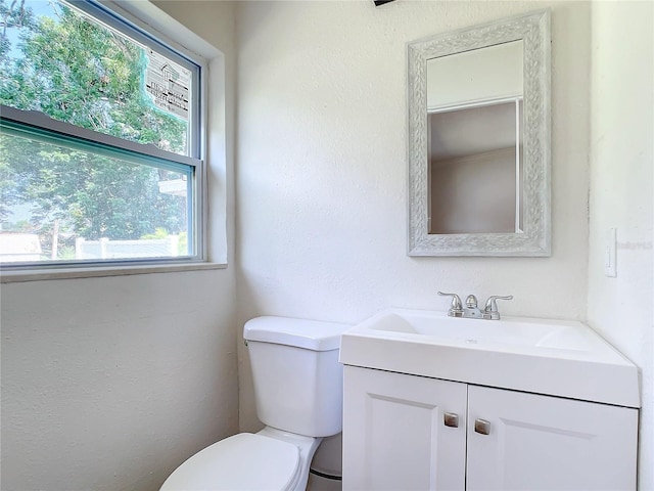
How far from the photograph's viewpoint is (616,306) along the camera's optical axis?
0.81 meters

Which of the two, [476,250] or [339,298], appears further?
[339,298]

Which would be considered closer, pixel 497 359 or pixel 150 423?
pixel 497 359

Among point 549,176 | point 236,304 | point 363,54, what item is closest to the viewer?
point 549,176

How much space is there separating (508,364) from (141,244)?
1.29 meters

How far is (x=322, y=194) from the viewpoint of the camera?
4.66 feet

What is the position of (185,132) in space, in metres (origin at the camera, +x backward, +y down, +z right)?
(-1.52, -0.52, -0.65)

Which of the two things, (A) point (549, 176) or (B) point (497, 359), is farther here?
(A) point (549, 176)

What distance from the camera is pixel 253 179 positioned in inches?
61.9

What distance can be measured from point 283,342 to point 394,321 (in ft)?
1.38

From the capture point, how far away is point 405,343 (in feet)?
2.88

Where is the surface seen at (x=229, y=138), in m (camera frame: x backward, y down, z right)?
(-1.58, -0.51, -0.46)

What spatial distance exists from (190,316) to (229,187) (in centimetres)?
61

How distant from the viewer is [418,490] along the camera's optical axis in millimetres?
865

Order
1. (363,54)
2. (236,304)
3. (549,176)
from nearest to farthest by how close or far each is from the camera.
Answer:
(549,176) → (363,54) → (236,304)

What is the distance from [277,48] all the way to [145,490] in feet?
6.06

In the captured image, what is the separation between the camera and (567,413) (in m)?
0.73

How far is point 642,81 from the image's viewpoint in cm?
69

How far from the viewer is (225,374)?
1.53m

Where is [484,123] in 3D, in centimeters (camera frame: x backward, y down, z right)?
(-117, -43, 55)

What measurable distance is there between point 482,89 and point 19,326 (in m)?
1.58

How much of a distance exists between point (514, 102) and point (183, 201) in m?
1.37

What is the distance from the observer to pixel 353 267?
137cm
